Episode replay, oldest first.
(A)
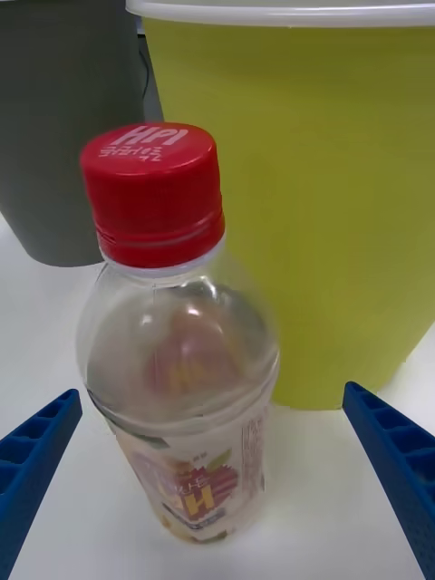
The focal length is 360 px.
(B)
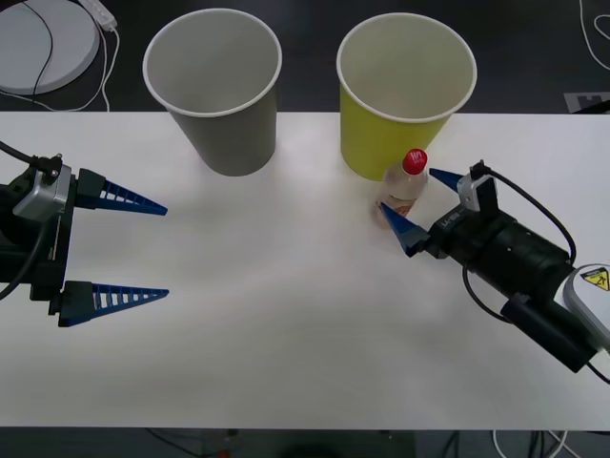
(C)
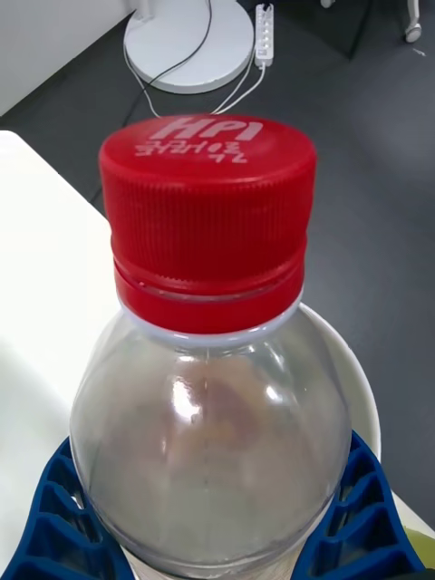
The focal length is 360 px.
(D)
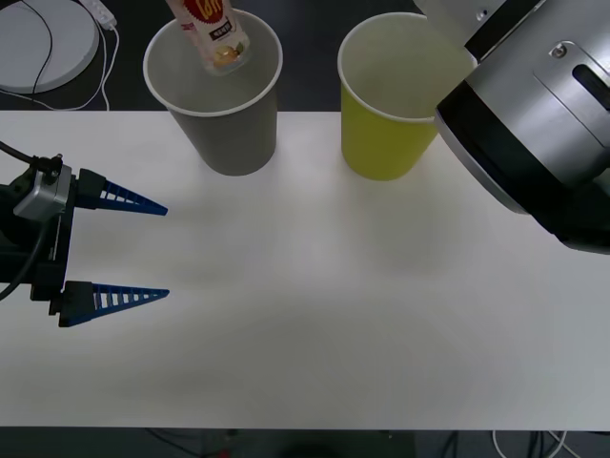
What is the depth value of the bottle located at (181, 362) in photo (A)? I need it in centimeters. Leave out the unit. 9.6
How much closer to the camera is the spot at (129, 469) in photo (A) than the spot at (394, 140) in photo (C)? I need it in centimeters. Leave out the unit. 118.3
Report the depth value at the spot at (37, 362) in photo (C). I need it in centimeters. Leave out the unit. 48.5
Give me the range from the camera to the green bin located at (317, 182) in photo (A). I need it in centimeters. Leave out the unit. 12.7
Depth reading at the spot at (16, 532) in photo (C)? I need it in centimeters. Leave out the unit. 42.6
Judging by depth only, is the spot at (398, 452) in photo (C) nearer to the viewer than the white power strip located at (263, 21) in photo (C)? yep
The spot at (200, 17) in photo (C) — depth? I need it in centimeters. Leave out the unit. 161.6
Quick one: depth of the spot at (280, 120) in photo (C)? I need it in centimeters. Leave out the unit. 148.1
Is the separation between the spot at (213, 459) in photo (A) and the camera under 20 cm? yep
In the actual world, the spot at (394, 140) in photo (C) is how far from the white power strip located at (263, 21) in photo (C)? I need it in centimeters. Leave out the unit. 80.8
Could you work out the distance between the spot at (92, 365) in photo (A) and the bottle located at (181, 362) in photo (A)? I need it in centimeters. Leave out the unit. 2.8
